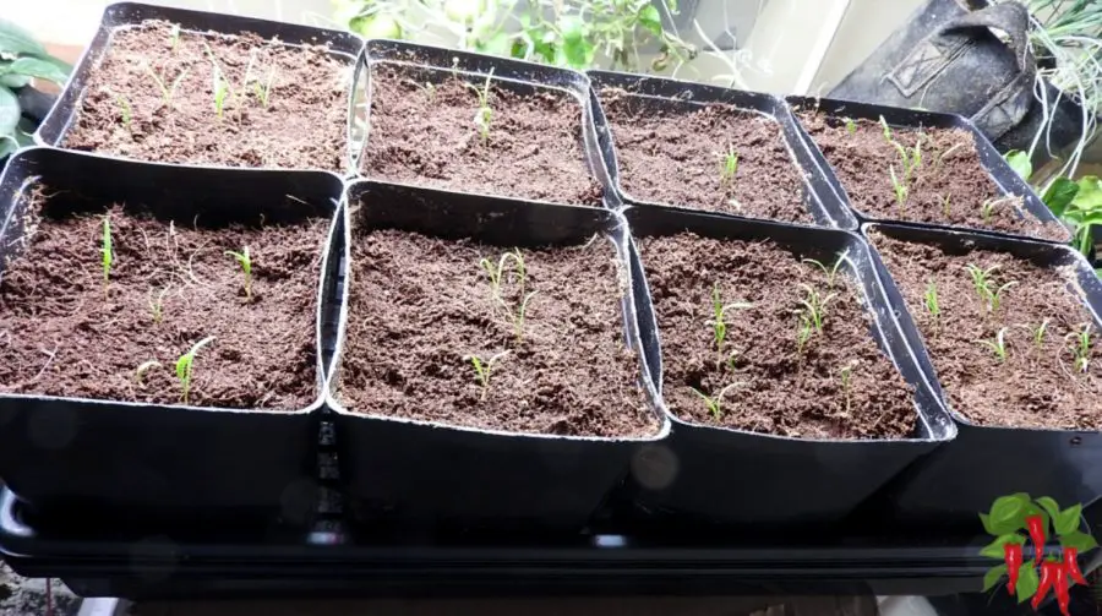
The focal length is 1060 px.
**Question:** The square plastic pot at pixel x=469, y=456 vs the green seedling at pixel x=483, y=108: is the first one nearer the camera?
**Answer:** yes

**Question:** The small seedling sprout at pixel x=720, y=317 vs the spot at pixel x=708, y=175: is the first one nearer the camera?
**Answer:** yes

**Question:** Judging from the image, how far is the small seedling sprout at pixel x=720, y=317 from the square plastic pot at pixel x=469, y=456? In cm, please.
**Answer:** Roughly 11.1 cm in a straight line.

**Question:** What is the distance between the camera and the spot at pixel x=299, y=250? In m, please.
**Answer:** Maybe 0.349 m.

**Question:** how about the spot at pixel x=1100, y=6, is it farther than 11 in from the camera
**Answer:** yes

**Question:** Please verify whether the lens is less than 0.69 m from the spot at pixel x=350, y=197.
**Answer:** yes

